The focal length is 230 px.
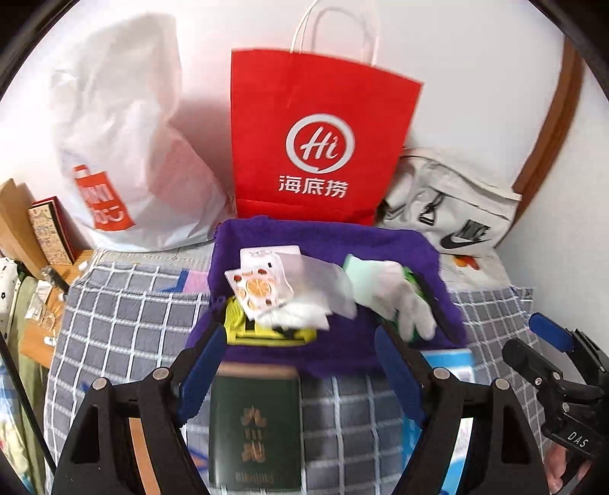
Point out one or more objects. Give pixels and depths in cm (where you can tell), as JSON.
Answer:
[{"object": "wooden bedside stand", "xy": [18, 226]}, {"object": "purple cloth", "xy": [414, 251], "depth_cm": 36.1}, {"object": "white plastic bag", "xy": [125, 152], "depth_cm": 16.3}, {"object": "dark green booklet", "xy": [255, 423], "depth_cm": 15.9}, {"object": "red paper bag", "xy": [316, 145], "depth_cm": 26.4}, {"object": "yellow pouch", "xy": [235, 316], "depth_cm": 24.8}]

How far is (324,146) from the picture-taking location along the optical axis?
10.44 inches

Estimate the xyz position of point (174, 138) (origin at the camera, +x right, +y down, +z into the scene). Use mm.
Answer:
(-145, -145, 213)

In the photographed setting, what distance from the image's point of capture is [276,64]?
18.1cm

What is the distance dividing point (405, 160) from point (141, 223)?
398 millimetres

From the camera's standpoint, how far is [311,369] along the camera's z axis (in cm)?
22.4

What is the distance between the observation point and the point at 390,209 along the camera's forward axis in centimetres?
38.1

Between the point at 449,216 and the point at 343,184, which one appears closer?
the point at 343,184

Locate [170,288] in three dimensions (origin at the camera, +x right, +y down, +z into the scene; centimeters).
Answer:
(-17.8, 3.3, 28.3)

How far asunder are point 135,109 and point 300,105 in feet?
0.586

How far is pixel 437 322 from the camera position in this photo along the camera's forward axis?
0.277 m

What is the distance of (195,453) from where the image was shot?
16.7 cm

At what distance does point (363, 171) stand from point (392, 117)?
0.289 ft

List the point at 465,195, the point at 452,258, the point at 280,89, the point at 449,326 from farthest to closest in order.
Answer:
the point at 452,258 → the point at 465,195 → the point at 449,326 → the point at 280,89

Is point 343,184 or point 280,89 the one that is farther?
point 343,184

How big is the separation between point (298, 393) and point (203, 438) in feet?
0.398

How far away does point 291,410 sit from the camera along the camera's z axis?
172 mm

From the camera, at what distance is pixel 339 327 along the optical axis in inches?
11.19
